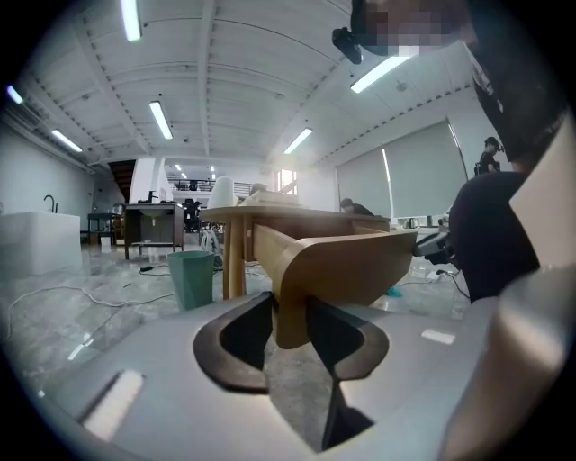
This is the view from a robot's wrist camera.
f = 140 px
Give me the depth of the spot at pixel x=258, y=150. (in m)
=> 3.97
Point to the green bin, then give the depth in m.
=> x=191, y=277, 0.50 metres
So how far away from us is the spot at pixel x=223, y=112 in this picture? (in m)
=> 2.22
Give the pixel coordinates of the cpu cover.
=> cpu cover not visible
